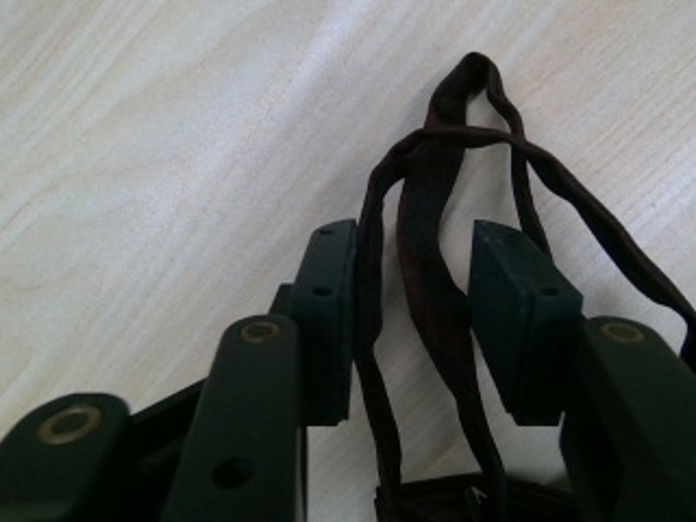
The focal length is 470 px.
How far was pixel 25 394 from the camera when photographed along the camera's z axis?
139mm

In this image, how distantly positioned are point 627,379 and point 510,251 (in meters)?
0.03

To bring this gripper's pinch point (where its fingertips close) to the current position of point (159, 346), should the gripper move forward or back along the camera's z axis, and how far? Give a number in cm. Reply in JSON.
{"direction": "forward", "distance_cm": 2.2}

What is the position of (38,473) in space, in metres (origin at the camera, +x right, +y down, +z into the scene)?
(-0.033, 0.023, 0.053)

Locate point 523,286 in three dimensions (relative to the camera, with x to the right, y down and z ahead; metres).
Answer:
(0.029, 0.004, 0.076)

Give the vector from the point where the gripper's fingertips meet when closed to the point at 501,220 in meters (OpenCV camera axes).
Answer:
(0.021, -0.012, 0.008)

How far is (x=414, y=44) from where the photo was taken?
11.9 centimetres

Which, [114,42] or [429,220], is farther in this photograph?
[114,42]

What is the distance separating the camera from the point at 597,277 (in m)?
0.12

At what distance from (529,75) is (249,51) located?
72mm

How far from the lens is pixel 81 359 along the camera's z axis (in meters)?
0.14

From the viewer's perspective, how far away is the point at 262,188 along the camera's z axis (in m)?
0.13

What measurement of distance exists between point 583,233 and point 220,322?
0.10 meters

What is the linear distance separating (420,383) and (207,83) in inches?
3.81

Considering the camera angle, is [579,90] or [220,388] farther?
[579,90]

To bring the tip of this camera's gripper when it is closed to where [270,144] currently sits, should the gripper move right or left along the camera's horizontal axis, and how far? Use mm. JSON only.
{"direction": "left", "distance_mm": 38}

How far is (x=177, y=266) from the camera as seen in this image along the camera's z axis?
0.13 m

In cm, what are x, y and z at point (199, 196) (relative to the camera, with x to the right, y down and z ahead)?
(-3.9, -1.7, 12.9)

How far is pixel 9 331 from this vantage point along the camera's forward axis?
0.14 meters

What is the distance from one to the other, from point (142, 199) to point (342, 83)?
6.2cm

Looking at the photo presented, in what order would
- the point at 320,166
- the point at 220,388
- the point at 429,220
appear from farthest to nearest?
the point at 320,166 → the point at 429,220 → the point at 220,388

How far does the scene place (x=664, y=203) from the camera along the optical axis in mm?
112

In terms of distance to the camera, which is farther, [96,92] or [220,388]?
[96,92]

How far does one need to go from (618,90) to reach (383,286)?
7.6 cm

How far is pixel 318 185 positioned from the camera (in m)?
0.12

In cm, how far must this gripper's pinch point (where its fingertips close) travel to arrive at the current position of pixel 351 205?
2.7

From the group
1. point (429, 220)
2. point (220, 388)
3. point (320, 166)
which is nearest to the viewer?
point (220, 388)
